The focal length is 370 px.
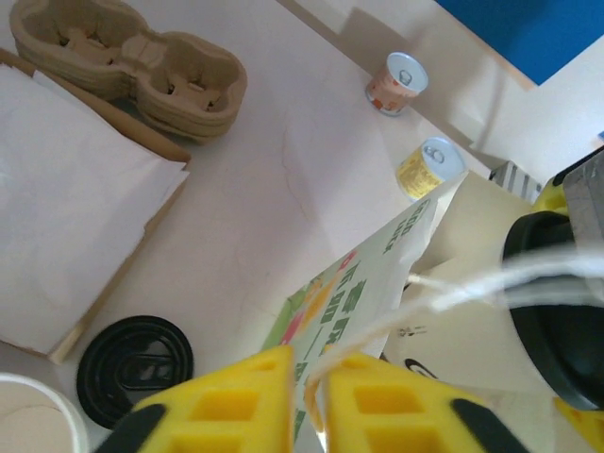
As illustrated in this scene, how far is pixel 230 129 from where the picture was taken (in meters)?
0.470

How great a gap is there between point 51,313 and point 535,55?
2.263 feet

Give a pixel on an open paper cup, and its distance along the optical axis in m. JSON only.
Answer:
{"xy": [28, 415], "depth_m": 0.257}

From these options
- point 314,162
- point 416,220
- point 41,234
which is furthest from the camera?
point 314,162

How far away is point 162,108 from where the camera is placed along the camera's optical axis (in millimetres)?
361

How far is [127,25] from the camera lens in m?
0.386

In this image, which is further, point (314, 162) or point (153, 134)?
point (314, 162)

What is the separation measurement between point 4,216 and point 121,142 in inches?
4.70

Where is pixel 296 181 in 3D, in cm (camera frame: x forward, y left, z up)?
(47.6, 0.7, 5.7)

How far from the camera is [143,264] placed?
14.26 inches

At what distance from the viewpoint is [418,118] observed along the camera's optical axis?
631 millimetres

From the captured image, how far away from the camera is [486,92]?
62.0cm

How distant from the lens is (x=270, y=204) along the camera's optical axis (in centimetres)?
44.7

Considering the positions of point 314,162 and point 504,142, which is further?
point 504,142

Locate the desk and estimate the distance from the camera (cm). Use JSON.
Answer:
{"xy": [284, 160], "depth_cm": 48.2}

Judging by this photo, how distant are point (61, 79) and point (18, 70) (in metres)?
0.043

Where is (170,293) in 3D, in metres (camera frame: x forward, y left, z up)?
(0.361, 0.129, -0.066)

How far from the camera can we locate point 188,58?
409 millimetres

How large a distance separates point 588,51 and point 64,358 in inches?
28.81
